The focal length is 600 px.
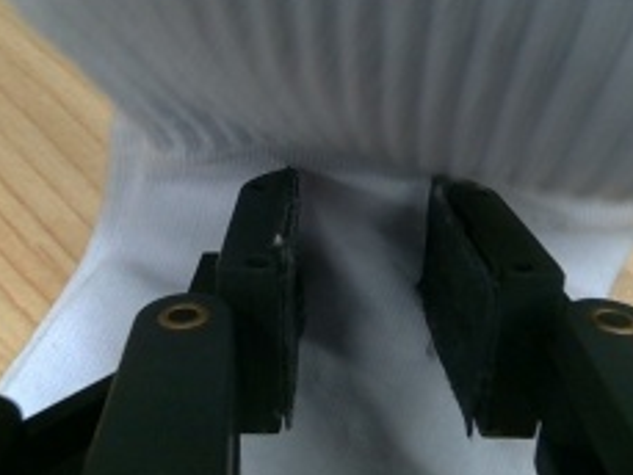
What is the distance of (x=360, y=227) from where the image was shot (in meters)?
0.10

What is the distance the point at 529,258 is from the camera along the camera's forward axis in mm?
74

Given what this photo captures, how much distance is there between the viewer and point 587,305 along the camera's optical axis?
71mm

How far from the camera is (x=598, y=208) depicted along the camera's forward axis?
0.10 meters

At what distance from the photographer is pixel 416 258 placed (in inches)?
3.93

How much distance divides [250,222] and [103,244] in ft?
0.13

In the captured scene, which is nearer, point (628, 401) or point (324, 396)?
point (628, 401)

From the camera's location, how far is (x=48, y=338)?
0.320ft

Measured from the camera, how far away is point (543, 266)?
7.2cm

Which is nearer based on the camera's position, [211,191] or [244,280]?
[244,280]

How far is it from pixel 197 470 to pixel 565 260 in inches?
2.90

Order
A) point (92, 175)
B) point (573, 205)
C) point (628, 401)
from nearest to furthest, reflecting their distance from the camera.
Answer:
1. point (628, 401)
2. point (573, 205)
3. point (92, 175)

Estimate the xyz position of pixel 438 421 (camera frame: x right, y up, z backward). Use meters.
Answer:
(0.017, -0.026, -0.087)

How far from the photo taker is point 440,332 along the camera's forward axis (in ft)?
0.29

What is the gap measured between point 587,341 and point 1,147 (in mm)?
116

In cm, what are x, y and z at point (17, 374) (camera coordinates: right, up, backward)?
(-4.8, -2.2, -9.8)
